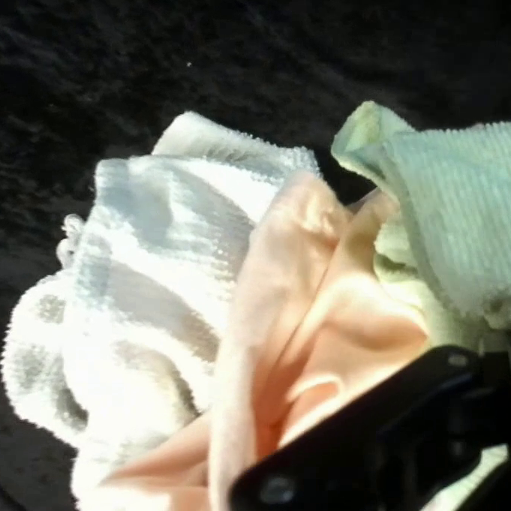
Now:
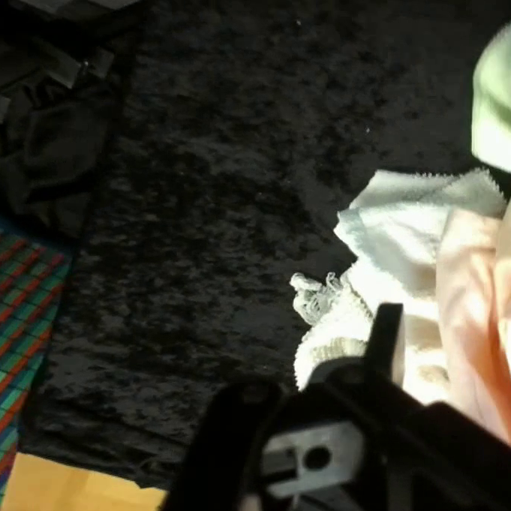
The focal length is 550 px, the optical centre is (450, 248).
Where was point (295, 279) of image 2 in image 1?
[68, 221]
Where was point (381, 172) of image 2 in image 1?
[191, 115]
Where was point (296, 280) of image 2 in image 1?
[68, 223]
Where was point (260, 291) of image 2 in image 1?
[29, 229]
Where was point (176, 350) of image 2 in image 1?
out of view
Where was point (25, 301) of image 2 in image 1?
out of view
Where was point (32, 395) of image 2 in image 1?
out of view
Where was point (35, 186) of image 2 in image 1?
out of view
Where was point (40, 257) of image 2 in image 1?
out of view
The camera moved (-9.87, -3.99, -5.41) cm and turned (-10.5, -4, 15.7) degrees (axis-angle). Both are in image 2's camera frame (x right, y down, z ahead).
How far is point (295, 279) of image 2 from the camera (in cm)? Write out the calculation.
Match in image 1: (68, 221)
Lens distortion: small
Corrected for the turn = (68, 221) rotated by (10.5, 4, -15.7) degrees = (112, 220)
Parallax in x = 112 - 295 = -183 px
Pixels from centre = 112 - 450 = -338 px
Depth = (focal length × move right - pixels from centre × move ahead) / parallax = (550 × (-9.87) - (-338) × (-5.41)) / (-183) = (-5428.5 - 1828.58) / (-183) = -7257.08 / (-183) = 39.7 cm
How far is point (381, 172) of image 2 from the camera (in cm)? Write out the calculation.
Match in image 1: (191, 115)
Lens distortion: small
Corrected for the turn = (191, 115) rotated by (10.5, 4, -15.7) degrees = (184, 83)
Parallax in x = 184 - 381 = -197 px
Pixels from centre = 184 - 450 = -266 px
Depth = (focal length × move right - pixels from centre × move ahead) / parallax = (550 × (-9.87) - (-266) × (-5.41)) / (-197) = (-5428.5 - 1439.06) / (-197) = -6867.56 / (-197) = 34.9 cm
